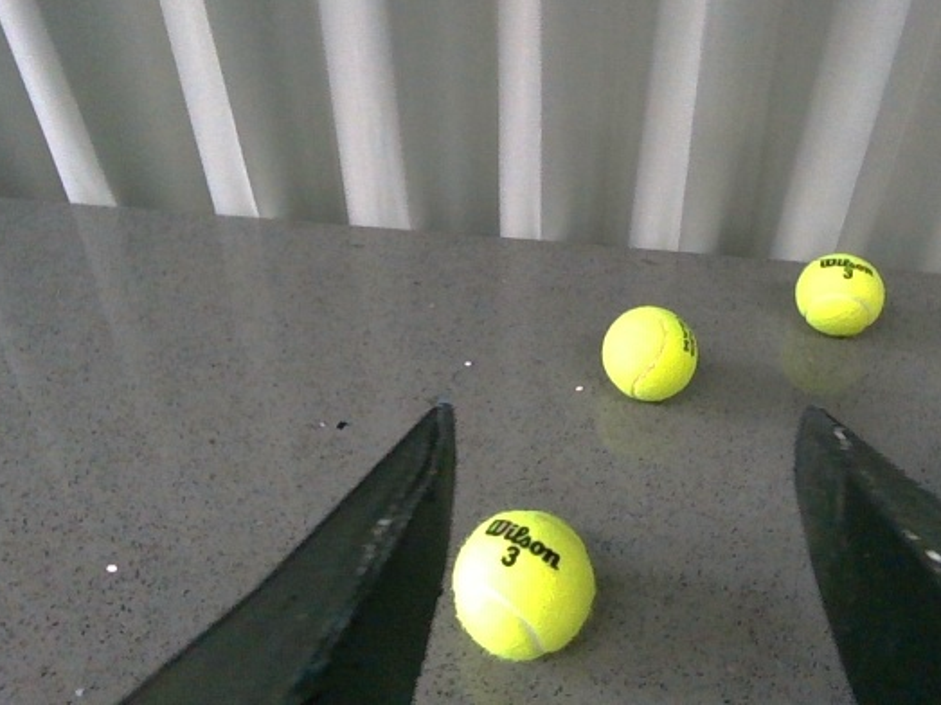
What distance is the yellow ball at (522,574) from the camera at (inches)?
It's roughly 12.7in from the lens.
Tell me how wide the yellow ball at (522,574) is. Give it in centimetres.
Around 6.6cm, I'd say.
